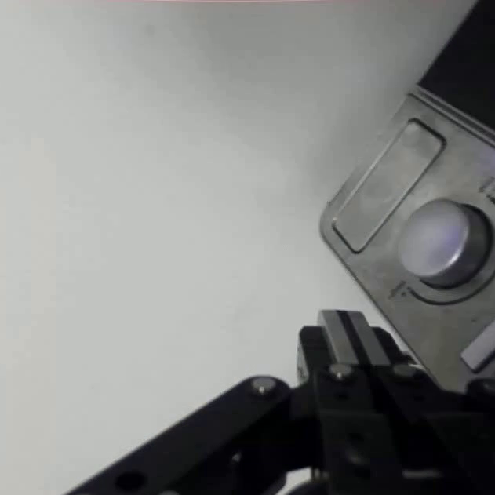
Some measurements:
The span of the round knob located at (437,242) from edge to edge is 3 cm.
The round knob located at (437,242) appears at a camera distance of 20 cm.
